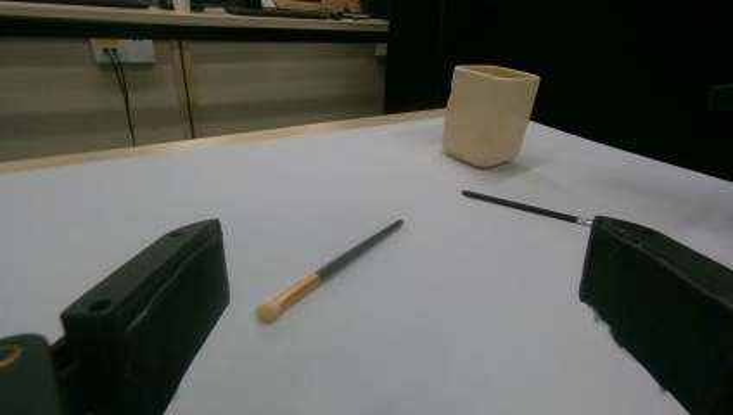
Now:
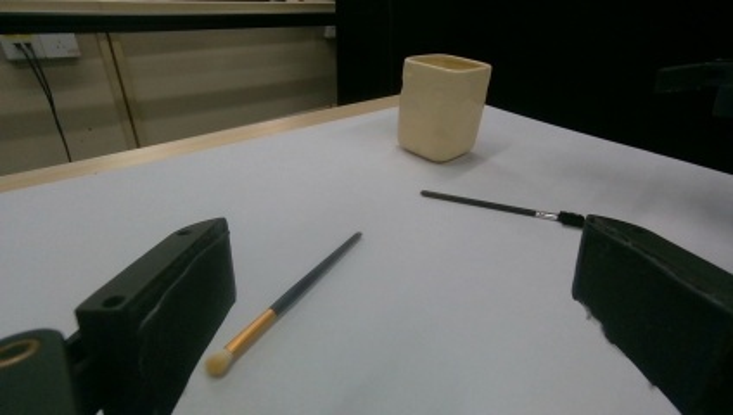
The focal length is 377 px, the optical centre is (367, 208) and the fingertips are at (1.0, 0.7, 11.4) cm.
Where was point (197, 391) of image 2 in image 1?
[249, 332]
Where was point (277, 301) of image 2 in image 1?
[323, 267]
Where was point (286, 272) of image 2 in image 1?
[330, 247]
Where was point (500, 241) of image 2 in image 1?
[538, 241]
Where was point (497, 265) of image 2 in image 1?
[533, 262]
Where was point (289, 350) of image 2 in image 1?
[331, 310]
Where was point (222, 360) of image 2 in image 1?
[272, 309]
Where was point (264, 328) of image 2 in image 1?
[309, 289]
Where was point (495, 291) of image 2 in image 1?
[529, 284]
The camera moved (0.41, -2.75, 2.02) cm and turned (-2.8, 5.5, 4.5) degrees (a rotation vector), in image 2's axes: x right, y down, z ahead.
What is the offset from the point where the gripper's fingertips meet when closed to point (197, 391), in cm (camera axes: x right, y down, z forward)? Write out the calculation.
Same point in image 1: (249, 332)
Lens distortion: small
Without the rotation = (249, 332) rotated by (2.8, -5.5, -4.5) degrees = (220, 326)
Parallax in y = 326 - 391 = -65 px
Pixels from centre = 326 - 208 = 118 px
Depth = (focal length × move down - pixels from centre × move ahead) / parallax = (377 × (-2.75) - 118 × 2.02) / (-65) = (-1036.75 - 238.36) / (-65) = -1275.11 / (-65) = 19.6 cm
Right of the camera = (x - centre x) × depth / focal length = (197 - 367) × 19.6 / 377 = -8.8 cm
Down from the camera = (y - centre y) × depth / focal length = (391 - 208) × 19.6 / 377 = 9.5 cm
Offset = (right, down, depth) - fingertips = (-8.8, 9.5, 19.6) - (1.0, 0.7, 11.4) = (-9.8, 8.8, 8.2) cm
If I closed now, would that point be between the fingertips? no
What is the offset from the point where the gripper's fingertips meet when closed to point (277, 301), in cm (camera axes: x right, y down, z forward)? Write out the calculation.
Same point in image 1: (323, 267)
Lens distortion: small
Without the rotation = (323, 267) rotated by (2.8, -5.5, -4.5) degrees = (290, 254)
Parallax in y = 254 - 301 = -47 px
Pixels from centre = 254 - 208 = 46 px
Depth = (focal length × move down - pixels from centre × move ahead) / parallax = (377 × (-2.75) - 46 × 2.02) / (-47) = (-1036.75 - 92.92) / (-47) = -1129.67 / (-47) = 24.0 cm
Right of the camera = (x - centre x) × depth / focal length = (277 - 367) × 24.0 / 377 = -5.7 cm
Down from the camera = (y - centre y) × depth / focal length = (301 - 208) × 24.0 / 377 = 5.9 cm
Offset = (right, down, depth) - fingertips = (-5.7, 5.9, 24.0) - (1.0, 0.7, 11.4) = (-6.7, 5.2, 12.6) cm
If I closed now, would that point be between the fingertips? no
